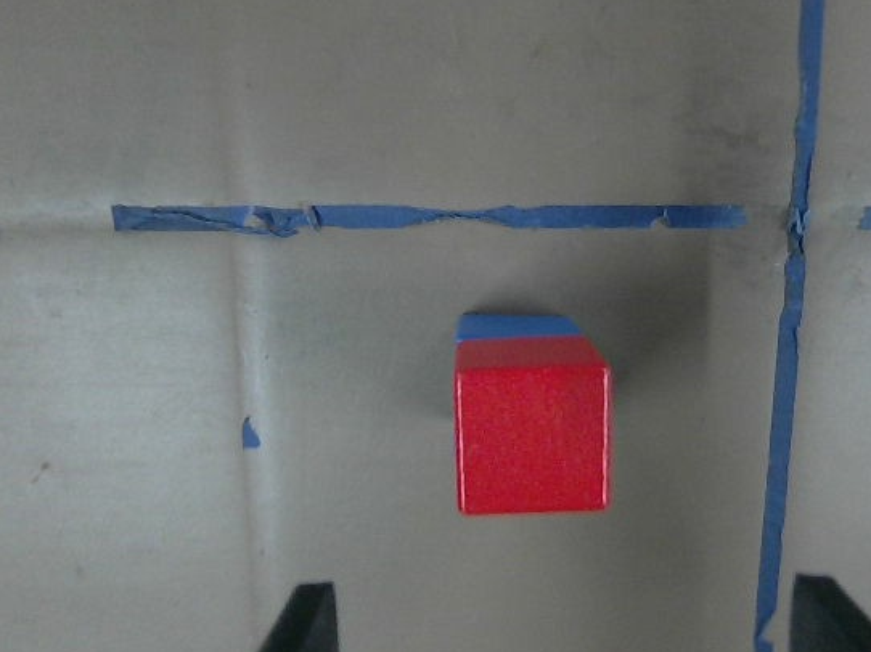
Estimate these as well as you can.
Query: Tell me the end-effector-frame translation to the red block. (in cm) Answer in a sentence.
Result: You'd move 0.4 centimetres to the left, 2.9 centimetres up and 7.4 centimetres forward.
